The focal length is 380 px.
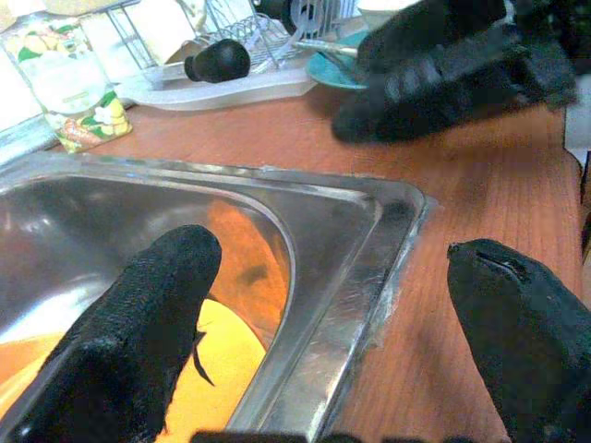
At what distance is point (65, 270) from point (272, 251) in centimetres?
29.5

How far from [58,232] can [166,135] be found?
5.85 inches

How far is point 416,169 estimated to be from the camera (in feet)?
0.746

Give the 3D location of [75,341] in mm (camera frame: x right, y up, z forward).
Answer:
(-35, -19, 58)

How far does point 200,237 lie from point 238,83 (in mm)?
339

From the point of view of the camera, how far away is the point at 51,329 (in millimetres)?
378

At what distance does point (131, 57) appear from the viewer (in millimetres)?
537

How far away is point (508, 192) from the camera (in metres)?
0.191

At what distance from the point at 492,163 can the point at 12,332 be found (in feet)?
1.491

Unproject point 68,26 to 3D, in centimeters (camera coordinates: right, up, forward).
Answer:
(-22.6, 19.4, 36.3)

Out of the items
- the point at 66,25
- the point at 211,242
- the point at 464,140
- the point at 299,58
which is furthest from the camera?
the point at 299,58

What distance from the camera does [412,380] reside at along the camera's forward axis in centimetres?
12.6

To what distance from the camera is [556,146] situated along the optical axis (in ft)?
0.706

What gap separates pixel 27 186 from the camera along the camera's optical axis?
1.174 feet

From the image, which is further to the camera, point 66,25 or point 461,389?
point 66,25

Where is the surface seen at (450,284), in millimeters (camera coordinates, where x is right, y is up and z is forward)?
(42, -17, 102)

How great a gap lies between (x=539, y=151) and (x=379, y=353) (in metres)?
0.162

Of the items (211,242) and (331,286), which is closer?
(211,242)

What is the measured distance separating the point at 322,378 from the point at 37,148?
1.510ft

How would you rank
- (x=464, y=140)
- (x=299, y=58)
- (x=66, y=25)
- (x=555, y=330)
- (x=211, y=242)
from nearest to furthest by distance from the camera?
(x=555, y=330)
(x=211, y=242)
(x=464, y=140)
(x=66, y=25)
(x=299, y=58)

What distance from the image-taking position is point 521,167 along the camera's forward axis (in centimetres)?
20.5

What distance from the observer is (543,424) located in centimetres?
6.6

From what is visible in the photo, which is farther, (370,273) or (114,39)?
(114,39)
